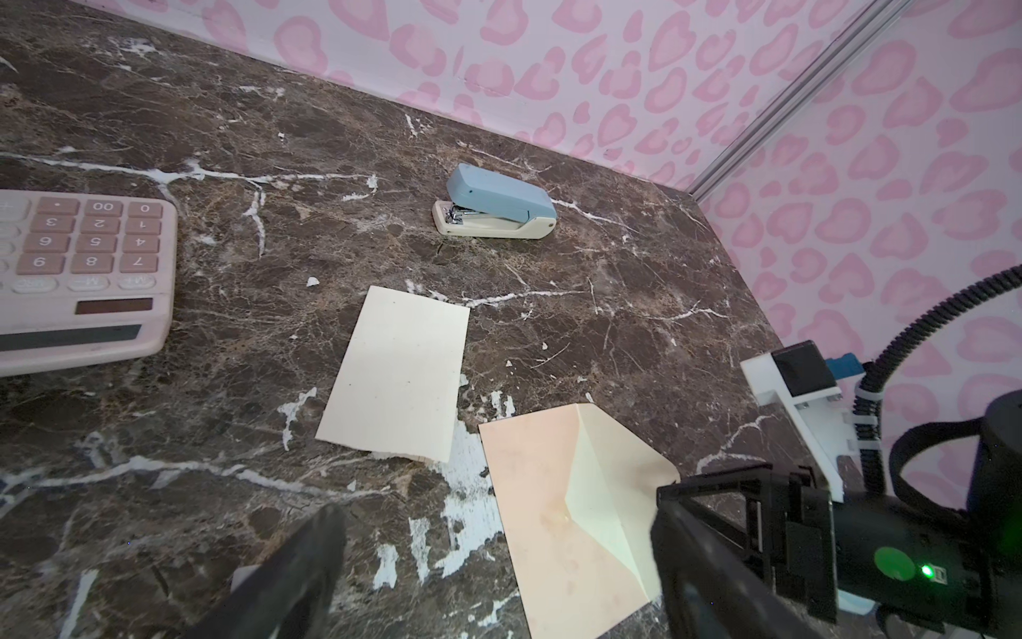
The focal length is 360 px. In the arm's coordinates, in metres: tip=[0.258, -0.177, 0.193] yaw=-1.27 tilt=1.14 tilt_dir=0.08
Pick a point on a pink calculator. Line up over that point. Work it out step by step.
Pink calculator: at (87, 249)
Where the gripper would land: (369, 568)
Error right in the image ≈ -0.211 m
Error up in the image ≈ 0.156 m
Image right, in the arm's axes = (cos(yaw), sin(yaw)) = (cos(-1.27), sin(-1.27)) = (0.296, -0.955)
Image up, in the arm's axes = (-sin(yaw), cos(yaw)) = (0.955, 0.296)
Move = error right * image right + error up * image up = -0.211 * (0.296, -0.955) + 0.156 * (0.955, 0.296) = (0.087, 0.248) m
Target = tip + move = (0.258, -0.177) + (0.087, 0.248) = (0.345, 0.071) m
Length of the move = sqrt(0.087^2 + 0.248^2) = 0.263 m
Lined up to begin with (within 0.02 m)? 0.263 >= 0.02, so no
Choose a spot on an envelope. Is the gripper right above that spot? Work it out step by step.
Envelope: at (576, 475)
Where the gripper would land: (369, 568)
Error right in the image ≈ 0.169 m
Error up in the image ≈ 0.068 m
Image right, in the arm's axes = (cos(yaw), sin(yaw)) = (cos(-1.27), sin(-1.27)) = (0.296, -0.955)
Image up, in the arm's axes = (-sin(yaw), cos(yaw)) = (0.955, 0.296)
Move = error right * image right + error up * image up = 0.169 * (0.296, -0.955) + 0.068 * (0.955, 0.296) = (0.115, -0.141) m
Target = tip + move = (0.258, -0.177) + (0.115, -0.141) = (0.373, -0.318) m
Length of the move = sqrt(0.115^2 + (-0.141)^2) = 0.182 m
Lined up (within 0.02 m)? 0.182 >= 0.02, so no
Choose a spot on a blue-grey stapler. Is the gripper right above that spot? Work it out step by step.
Blue-grey stapler: at (495, 207)
Where the gripper would land: (369, 568)
Error right in the image ≈ 0.064 m
Error up in the image ≈ 0.310 m
Image right, in the arm's axes = (cos(yaw), sin(yaw)) = (cos(-1.27), sin(-1.27)) = (0.296, -0.955)
Image up, in the arm's axes = (-sin(yaw), cos(yaw)) = (0.955, 0.296)
Move = error right * image right + error up * image up = 0.064 * (0.296, -0.955) + 0.310 * (0.955, 0.296) = (0.315, 0.031) m
Target = tip + move = (0.258, -0.177) + (0.315, 0.031) = (0.573, -0.146) m
Length of the move = sqrt(0.315^2 + 0.031^2) = 0.317 m
Lined up (within 0.02 m)? 0.317 >= 0.02, so no
